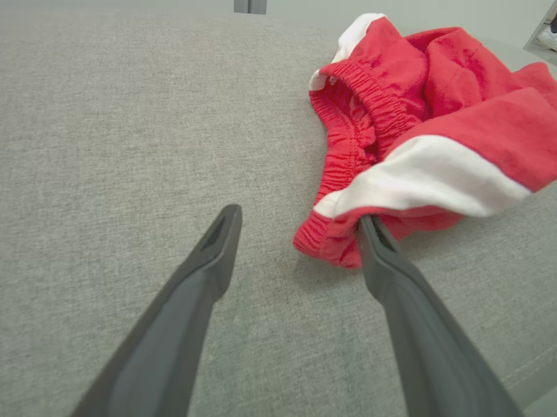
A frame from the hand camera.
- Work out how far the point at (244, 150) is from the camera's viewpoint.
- 7.2 inches.
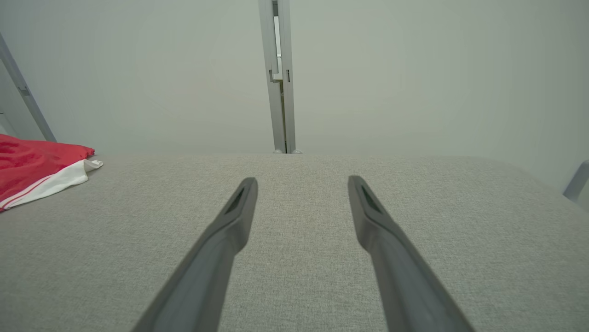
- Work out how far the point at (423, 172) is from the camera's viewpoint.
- 15.2 inches.
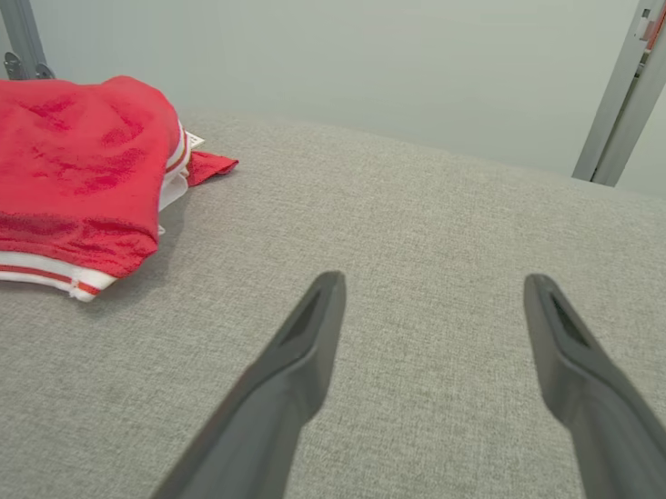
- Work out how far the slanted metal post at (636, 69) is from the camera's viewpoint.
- 22.2 inches.
